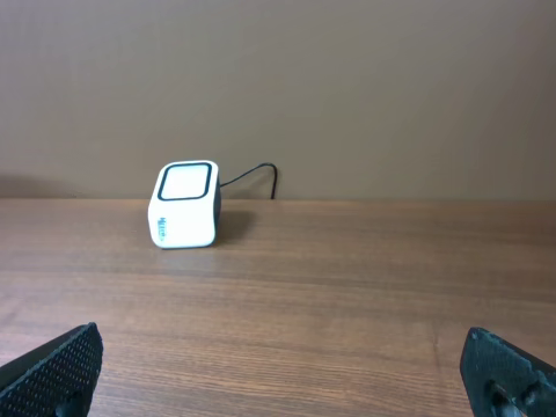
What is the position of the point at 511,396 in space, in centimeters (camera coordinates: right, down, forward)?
(4.7, 3.8, 7.5)

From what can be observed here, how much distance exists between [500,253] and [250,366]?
33.2 centimetres

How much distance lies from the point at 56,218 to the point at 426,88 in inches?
24.71

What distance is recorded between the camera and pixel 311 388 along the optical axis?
30.0cm

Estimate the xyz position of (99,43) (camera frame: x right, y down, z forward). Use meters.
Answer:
(-0.279, -0.258, 0.584)

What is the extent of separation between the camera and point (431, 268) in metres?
0.44

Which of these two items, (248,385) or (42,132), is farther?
(42,132)

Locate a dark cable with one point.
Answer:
(275,181)

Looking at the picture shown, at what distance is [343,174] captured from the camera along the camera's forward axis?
60.9 cm

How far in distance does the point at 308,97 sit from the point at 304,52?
0.06 m

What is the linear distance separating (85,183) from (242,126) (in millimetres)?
336

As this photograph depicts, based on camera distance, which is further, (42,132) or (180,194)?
(42,132)

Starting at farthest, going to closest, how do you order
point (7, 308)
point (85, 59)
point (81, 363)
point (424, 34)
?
1. point (85, 59)
2. point (424, 34)
3. point (7, 308)
4. point (81, 363)

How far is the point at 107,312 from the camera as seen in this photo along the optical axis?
0.41m

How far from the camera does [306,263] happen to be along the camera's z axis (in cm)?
46.4

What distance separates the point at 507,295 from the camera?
382mm

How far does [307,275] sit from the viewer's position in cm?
44.1

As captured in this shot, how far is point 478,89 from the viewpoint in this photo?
517 mm
